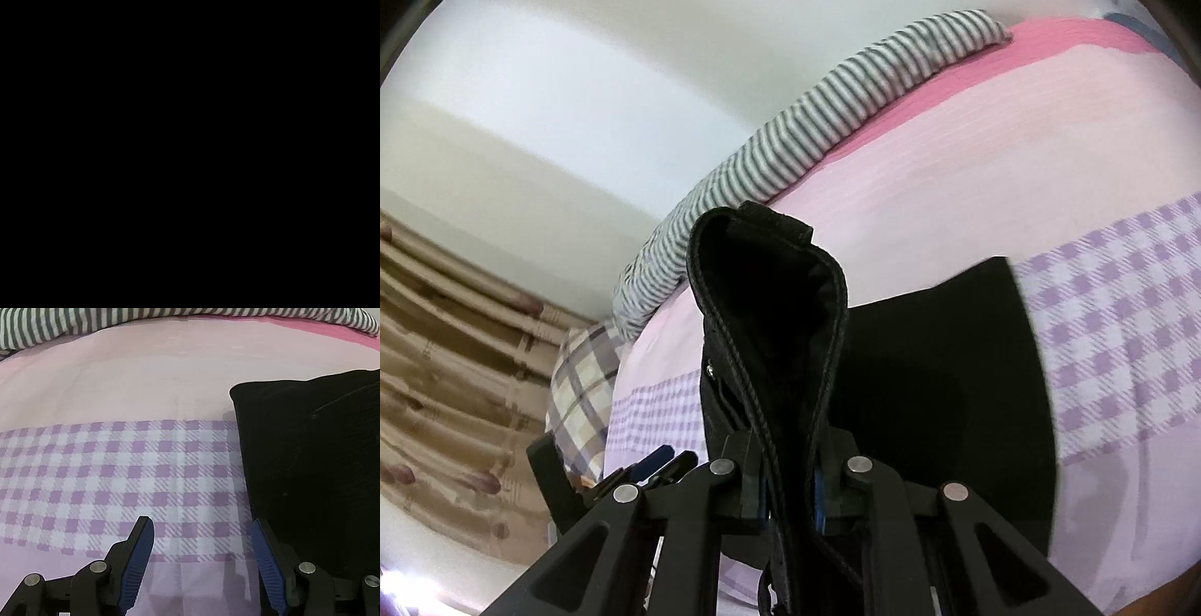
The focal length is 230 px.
Q1. does point [141, 563] sit further than 200 millimetres away from the lens
(Y/N)
A1. N.

Q2. camera to the black pants located at [360, 478] distance pls
A2. 123 millimetres.

Q3. What's nearer the camera in this picture, point [148, 580] or point [317, 344]?
A3. Point [148, 580].

Q4. Tell me the distance between point [148, 580] and the black pants located at [360, 478].
A4. 168 millimetres.

Q5. How big is the depth gap between point [148, 367] and point [99, 554]?
A5. 114 millimetres.

Q6. dist point [102, 309] to point [148, 367]?
A6. 154 millimetres.

